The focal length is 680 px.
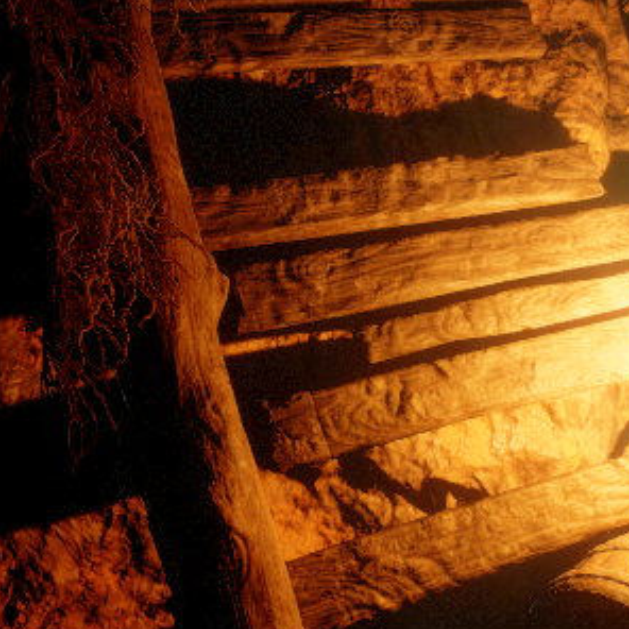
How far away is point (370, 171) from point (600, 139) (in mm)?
1334

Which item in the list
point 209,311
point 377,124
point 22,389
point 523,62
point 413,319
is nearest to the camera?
point 209,311

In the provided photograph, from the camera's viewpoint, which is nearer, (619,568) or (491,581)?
(619,568)

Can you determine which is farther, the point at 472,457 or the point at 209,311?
the point at 472,457

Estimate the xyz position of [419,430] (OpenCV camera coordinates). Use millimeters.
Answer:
(371, 424, 2546)

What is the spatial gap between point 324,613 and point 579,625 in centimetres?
90

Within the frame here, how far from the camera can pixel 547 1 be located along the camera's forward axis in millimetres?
3414

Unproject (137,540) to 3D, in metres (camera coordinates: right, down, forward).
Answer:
(-0.67, 0.85, 2.46)

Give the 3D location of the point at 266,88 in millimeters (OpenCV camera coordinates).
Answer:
(-219, -982, 2987)

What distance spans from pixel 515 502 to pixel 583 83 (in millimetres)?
1990

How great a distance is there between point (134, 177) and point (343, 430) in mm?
1166

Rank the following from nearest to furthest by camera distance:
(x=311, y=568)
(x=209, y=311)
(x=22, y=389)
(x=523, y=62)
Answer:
(x=209, y=311), (x=311, y=568), (x=22, y=389), (x=523, y=62)

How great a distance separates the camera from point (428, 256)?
9.05 ft

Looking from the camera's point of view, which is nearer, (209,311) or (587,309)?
(209,311)

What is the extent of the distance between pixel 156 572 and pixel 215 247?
4.03 feet

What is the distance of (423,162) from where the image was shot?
2865 millimetres

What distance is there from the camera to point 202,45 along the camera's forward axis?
102 inches

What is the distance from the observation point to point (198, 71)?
2.58 meters

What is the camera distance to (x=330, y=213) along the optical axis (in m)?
2.61

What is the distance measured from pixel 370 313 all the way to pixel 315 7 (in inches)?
51.3

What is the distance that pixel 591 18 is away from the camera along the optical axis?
343 cm

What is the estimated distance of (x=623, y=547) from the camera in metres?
2.62

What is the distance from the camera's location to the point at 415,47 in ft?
9.91
